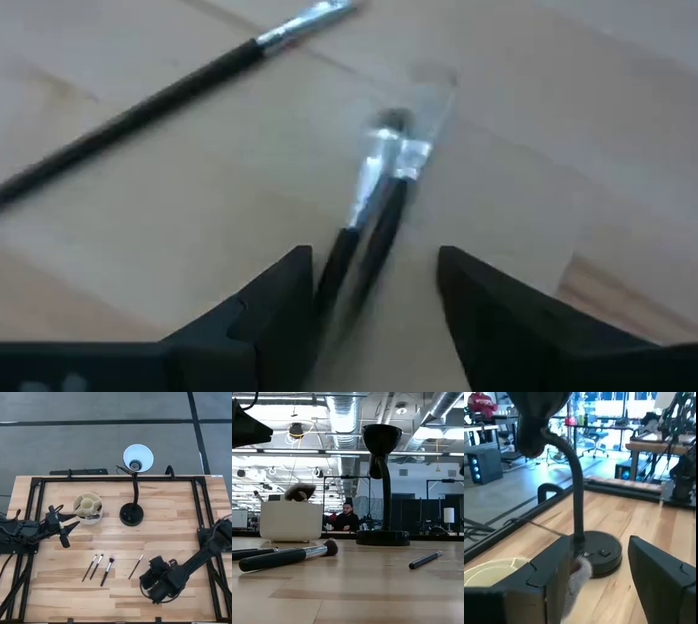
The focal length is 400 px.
1. Tell me the distance from the viewpoint to the brushes near (388,217). (Unit: millimeters) Roughly is fine. Write numbers in words.
one hundred eleven millimetres
2. Tell me the distance from the viewpoint to the surface at (634,184). (Unit: millimeters) Roughly is fine. Write numbers in words.
one hundred thirteen millimetres
3. Tell me the distance from the viewpoint to the surface at (342,381). (Unit: millimeters) Roughly is fine. Write numbers in words.
one hundred nine millimetres
4. Tell me the distance from the viewpoint to the surface at (147,229). (Unit: millimeters) Roughly is fine. Write numbers in words.
one hundred fourteen millimetres
5. Tell me the distance from the viewpoint to the surface at (111,328). (Unit: millimeters) Roughly is fine. Write numbers in words.
one hundred eleven millimetres
6. Tell me the distance from the viewpoint to the surface at (642,299). (Unit: millimeters) Roughly is fine. Write numbers in words.
one hundred ten millimetres
